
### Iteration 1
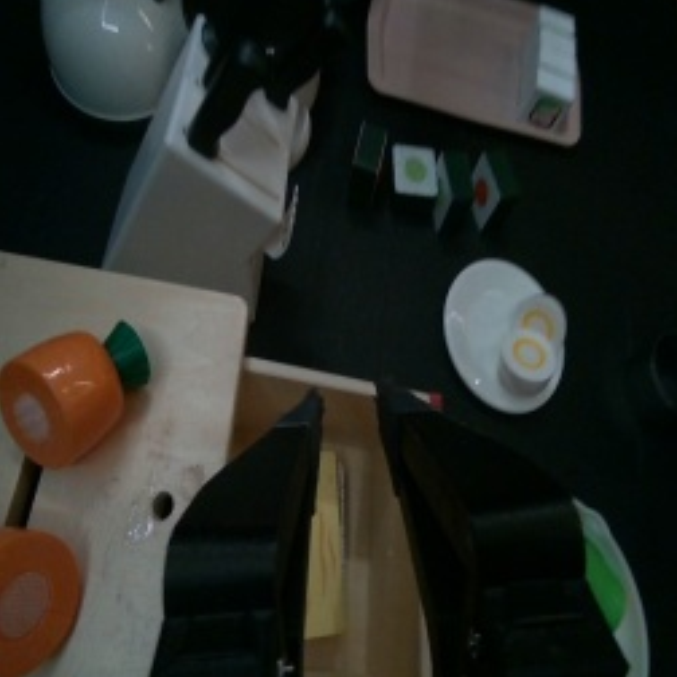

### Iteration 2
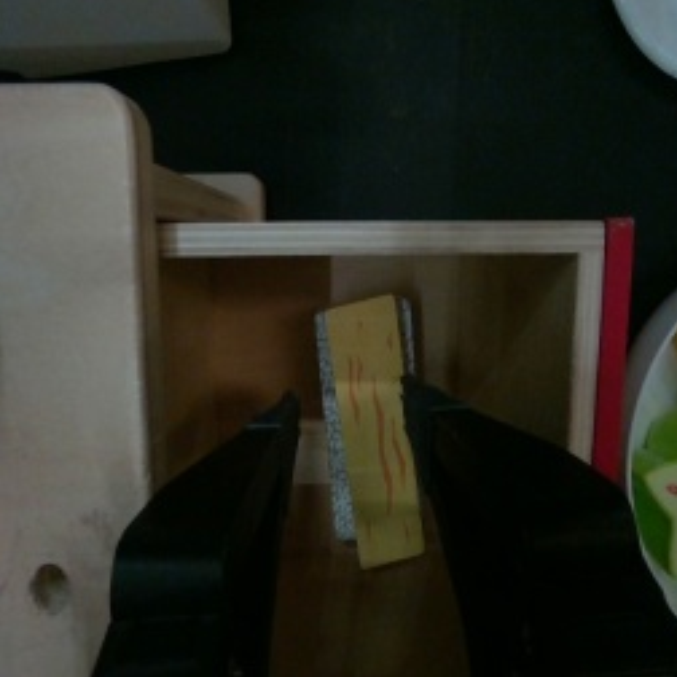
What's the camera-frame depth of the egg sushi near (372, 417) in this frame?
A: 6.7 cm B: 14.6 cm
B: 14.6 cm
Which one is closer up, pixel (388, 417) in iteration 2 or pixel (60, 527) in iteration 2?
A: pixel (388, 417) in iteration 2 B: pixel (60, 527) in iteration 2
B: pixel (60, 527) in iteration 2
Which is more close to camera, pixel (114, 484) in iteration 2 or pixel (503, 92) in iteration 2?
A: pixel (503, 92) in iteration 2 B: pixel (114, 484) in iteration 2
B: pixel (114, 484) in iteration 2
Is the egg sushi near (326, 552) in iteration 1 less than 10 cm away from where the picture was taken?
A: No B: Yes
A: No
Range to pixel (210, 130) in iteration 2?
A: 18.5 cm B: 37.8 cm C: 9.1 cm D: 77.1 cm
A: 18.5 cm
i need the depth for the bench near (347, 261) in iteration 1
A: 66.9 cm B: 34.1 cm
B: 34.1 cm
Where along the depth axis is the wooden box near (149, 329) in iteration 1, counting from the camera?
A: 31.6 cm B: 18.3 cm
B: 18.3 cm
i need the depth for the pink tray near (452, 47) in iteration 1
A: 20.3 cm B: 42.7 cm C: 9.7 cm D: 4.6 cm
B: 42.7 cm
